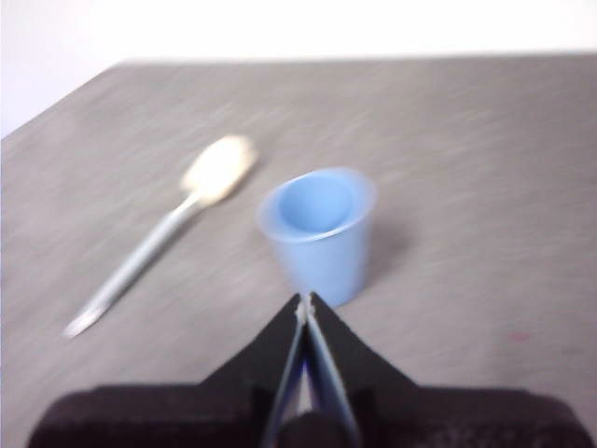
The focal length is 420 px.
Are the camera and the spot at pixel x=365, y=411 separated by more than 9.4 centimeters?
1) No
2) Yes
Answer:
1) No
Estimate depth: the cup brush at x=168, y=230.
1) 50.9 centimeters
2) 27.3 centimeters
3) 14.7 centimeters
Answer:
1) 50.9 centimeters
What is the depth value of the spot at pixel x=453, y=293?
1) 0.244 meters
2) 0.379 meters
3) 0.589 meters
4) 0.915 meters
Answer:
2) 0.379 meters
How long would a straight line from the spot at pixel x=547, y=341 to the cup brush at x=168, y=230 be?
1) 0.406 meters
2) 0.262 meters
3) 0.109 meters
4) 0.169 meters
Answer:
1) 0.406 meters
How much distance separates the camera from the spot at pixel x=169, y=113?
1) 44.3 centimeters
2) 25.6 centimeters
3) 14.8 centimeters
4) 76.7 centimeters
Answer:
4) 76.7 centimeters
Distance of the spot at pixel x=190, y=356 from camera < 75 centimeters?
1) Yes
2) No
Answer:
1) Yes
